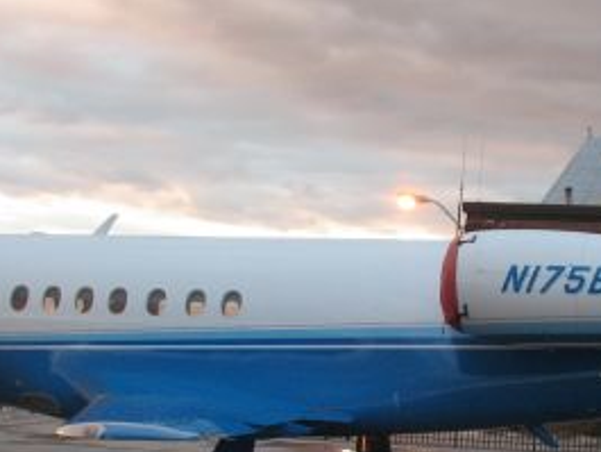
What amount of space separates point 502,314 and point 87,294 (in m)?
5.72

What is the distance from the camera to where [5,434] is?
27725 millimetres

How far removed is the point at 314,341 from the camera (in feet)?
52.2

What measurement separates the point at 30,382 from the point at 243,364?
3270mm

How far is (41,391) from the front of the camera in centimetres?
1780

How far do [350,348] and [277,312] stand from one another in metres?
1.04

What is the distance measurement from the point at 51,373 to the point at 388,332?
4.75 m

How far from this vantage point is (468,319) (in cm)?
1469

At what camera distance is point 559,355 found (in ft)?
48.3

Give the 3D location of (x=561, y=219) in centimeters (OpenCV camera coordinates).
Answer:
(795, -21, 4128)

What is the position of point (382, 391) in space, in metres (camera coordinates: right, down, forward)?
(0.94, 1.91, 15.61)

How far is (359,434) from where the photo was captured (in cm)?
1655

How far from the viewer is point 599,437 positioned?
36038 millimetres

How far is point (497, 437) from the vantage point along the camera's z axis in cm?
3389

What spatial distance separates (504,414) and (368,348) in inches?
68.4

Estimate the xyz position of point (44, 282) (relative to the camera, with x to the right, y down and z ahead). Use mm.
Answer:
(-3320, 747, 17884)

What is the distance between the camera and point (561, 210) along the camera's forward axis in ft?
134
